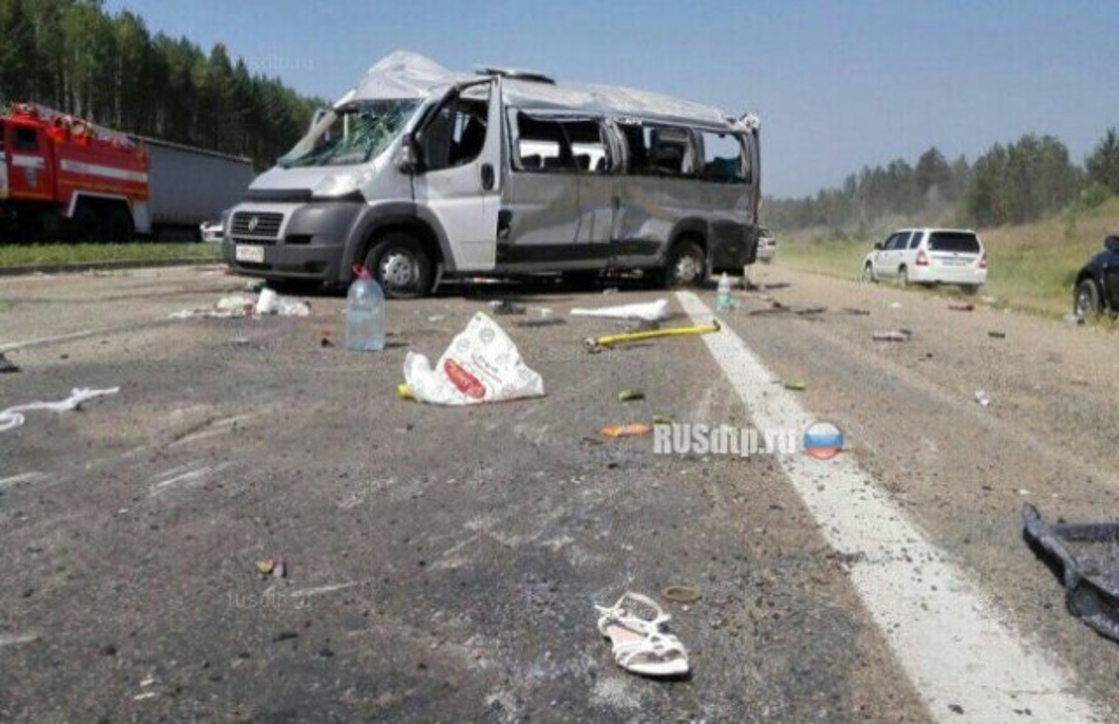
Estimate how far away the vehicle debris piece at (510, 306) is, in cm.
1039.5
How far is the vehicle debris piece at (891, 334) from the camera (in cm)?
881.2
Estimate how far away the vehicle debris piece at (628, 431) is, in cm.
473.8
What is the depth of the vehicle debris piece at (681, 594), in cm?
281.2
